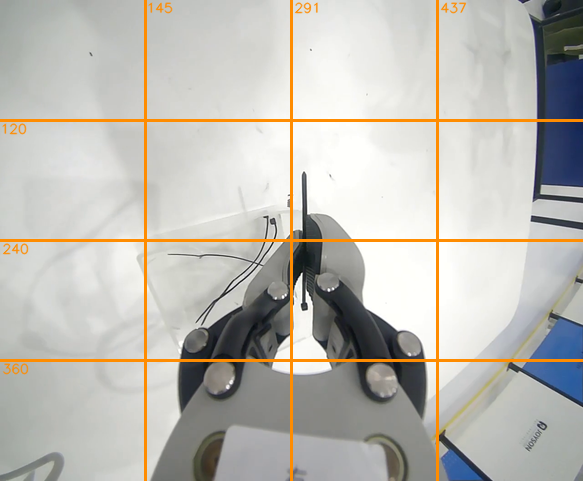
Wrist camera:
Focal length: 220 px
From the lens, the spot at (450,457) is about 194.0 cm away.
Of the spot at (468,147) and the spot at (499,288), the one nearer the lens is the spot at (468,147).
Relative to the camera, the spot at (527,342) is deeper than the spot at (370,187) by 266.7 cm.
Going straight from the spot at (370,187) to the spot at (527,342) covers 449.5 cm.
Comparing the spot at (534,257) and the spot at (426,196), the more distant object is the spot at (534,257).
